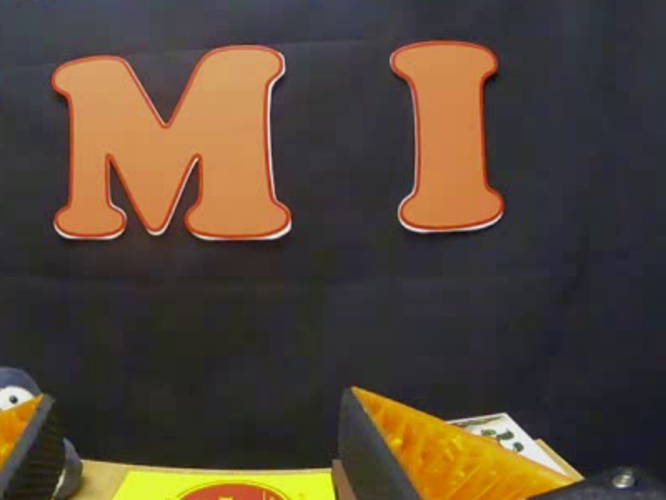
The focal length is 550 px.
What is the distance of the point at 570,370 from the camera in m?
0.84

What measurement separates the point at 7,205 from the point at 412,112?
700 mm

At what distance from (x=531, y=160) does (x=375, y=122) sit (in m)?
0.26

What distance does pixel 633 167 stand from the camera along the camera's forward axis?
2.679 feet

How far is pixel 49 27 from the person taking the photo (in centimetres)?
78.2

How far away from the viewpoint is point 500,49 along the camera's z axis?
0.79 metres

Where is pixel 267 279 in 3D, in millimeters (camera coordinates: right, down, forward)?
(-98, 51, 823)

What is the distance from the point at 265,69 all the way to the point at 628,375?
0.86m

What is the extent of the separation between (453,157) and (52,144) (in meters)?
0.65

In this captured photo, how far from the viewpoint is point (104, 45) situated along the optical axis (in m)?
0.79

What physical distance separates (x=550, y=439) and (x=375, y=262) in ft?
1.60

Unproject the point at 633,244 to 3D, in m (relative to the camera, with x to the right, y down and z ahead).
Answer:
(0.515, 0.009, 0.828)

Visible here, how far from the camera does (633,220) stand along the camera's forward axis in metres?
0.82

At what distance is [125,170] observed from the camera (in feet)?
2.64

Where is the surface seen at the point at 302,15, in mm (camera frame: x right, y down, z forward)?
(-33, -415, 782)

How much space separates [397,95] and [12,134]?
65.3 centimetres

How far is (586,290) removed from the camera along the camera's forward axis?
83.1cm

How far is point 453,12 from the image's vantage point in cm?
78.6
